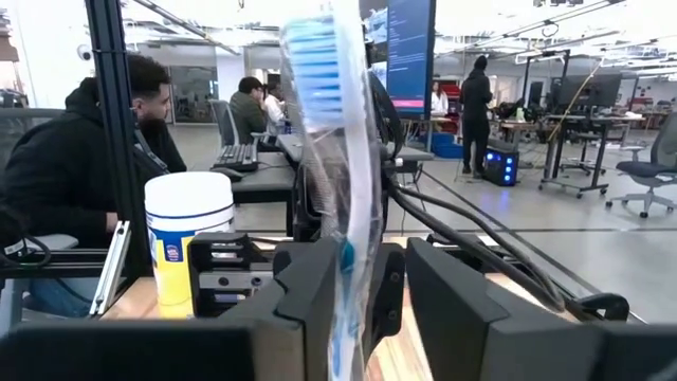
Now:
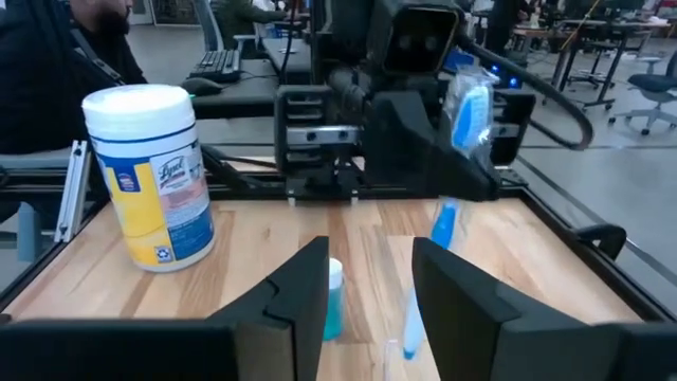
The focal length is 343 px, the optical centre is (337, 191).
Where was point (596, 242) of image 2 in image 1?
[601, 312]
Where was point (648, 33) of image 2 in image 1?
[627, 125]
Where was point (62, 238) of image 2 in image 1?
[97, 310]
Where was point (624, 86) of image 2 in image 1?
[614, 172]
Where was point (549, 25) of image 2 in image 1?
[534, 120]
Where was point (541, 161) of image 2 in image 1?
[546, 244]
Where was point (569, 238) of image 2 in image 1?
[575, 308]
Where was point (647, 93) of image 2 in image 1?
[638, 178]
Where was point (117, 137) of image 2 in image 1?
[171, 213]
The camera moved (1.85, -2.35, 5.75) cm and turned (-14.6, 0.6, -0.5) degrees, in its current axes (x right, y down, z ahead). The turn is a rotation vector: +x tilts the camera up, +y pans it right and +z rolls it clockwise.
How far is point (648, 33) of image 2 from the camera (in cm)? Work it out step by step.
Same point in image 1: (627, 125)
Lens distortion: small
Corrected for the turn = (627, 125) rotated by (14.6, -0.6, 0.5) degrees = (646, 31)
Parallax in x = 646 - 648 = -2 px, too small to triangulate
Depth: about 430.8 cm
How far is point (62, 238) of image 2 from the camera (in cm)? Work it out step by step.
Same point in image 1: (97, 310)
Lens distortion: small
Corrected for the turn = (97, 310) rotated by (14.6, -0.6, 0.5) degrees = (104, 217)
Parallax in x = 104 - 62 = 42 px
Pixels from centre = 104 - 337 = -233 px
Depth = (focal length * move right - pixels from centre * move ahead) / parallax = (343 * 1.85 - (-233) * 5.75) / 42 = (634.55 - (-1339.75)) / 42 = 1974.3 / 42 = 47.0 cm
